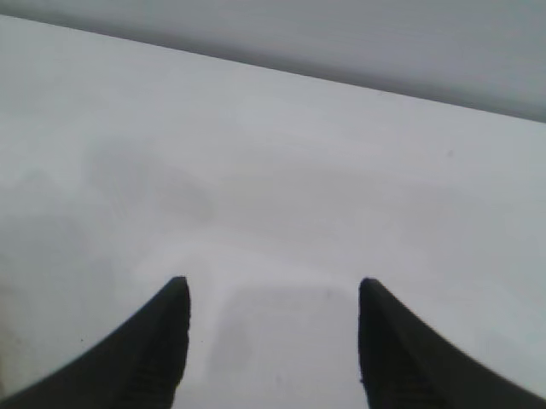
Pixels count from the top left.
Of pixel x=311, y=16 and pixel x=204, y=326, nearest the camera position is pixel x=204, y=326.
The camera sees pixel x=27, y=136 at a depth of 31 centimeters.
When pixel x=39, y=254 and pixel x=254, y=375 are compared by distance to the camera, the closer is pixel x=254, y=375.
